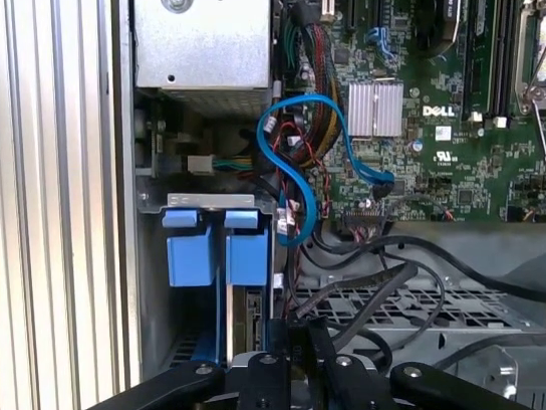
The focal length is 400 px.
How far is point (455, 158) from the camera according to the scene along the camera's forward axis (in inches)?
13.35

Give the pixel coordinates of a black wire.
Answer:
(364, 282)

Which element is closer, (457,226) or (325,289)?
(325,289)

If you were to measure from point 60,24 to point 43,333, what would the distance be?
10.59 inches

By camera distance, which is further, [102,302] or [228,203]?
[102,302]

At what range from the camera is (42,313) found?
0.346 m

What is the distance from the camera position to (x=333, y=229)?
34.5cm

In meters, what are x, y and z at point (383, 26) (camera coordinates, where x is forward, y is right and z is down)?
(0.323, 0.089, -0.143)

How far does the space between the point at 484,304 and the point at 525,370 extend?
0.180ft

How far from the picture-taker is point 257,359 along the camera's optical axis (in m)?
0.108

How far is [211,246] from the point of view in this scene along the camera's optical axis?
0.679ft

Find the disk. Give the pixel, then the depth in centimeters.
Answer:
(245, 314), 21.1 centimeters

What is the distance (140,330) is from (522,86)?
345 millimetres

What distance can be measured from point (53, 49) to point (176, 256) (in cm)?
24.4

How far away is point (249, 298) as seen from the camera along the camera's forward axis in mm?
210

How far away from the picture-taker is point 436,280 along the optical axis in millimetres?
352

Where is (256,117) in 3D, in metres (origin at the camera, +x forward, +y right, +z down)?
(0.294, -0.012, -0.065)

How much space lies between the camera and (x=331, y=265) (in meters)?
0.355

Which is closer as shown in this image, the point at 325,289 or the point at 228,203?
the point at 228,203
